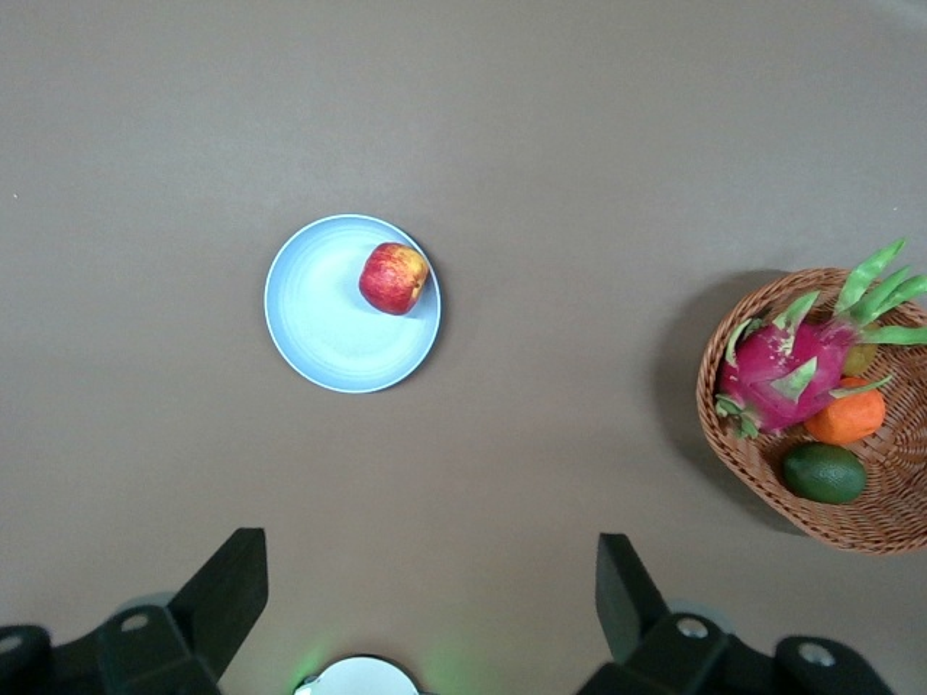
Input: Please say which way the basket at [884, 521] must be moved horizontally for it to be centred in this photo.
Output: left
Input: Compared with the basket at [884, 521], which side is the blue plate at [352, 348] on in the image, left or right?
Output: left
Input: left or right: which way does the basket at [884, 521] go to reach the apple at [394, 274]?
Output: left
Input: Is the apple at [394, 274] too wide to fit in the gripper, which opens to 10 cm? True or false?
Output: False.
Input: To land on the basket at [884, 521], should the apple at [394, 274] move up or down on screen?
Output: down
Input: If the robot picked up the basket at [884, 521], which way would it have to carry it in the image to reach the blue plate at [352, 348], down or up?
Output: up
